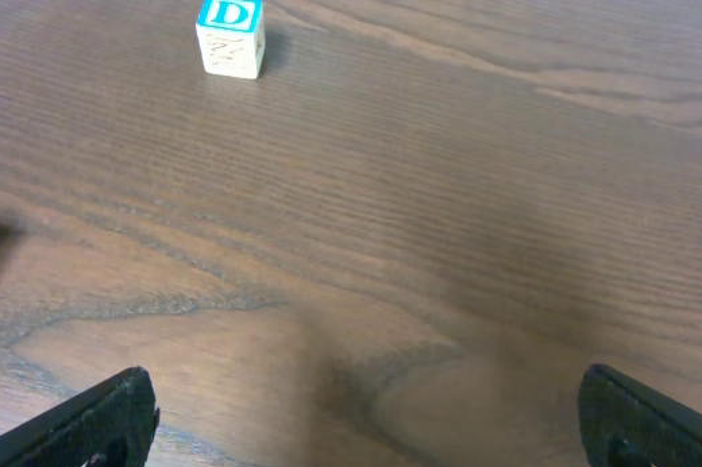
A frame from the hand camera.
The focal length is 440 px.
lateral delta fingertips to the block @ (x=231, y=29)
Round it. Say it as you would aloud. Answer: seven centimetres to the left
